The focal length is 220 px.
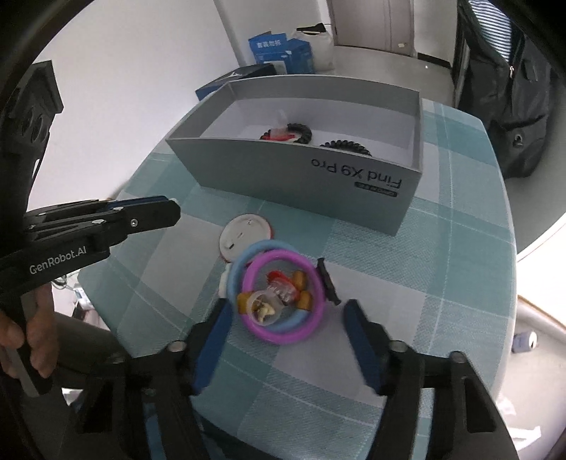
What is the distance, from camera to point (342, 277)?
13.2 centimetres

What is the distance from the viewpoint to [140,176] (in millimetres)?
236

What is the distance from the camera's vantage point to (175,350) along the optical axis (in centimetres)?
6.9

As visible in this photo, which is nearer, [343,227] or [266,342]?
[266,342]

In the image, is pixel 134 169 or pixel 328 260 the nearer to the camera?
pixel 328 260

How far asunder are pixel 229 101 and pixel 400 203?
191mm

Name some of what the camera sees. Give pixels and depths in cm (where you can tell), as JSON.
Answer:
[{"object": "purple bangle", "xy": [283, 299]}, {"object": "grey box", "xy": [301, 176], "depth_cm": 12.3}]

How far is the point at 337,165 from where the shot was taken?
0.102m

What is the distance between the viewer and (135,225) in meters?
0.109

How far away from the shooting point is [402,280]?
0.400 ft

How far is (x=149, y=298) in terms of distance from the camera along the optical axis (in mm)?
154

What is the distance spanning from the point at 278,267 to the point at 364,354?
3.19 inches

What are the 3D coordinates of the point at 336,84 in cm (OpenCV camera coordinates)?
(3.8, -13.0, 13.9)

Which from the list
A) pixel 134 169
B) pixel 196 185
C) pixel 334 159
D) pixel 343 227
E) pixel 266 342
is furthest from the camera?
pixel 134 169

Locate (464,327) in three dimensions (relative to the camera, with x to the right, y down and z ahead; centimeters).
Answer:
(11.1, 5.1, 9.7)

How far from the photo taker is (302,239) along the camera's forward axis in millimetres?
149

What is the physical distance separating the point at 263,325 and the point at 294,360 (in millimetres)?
29

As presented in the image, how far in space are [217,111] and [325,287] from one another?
18.8 cm
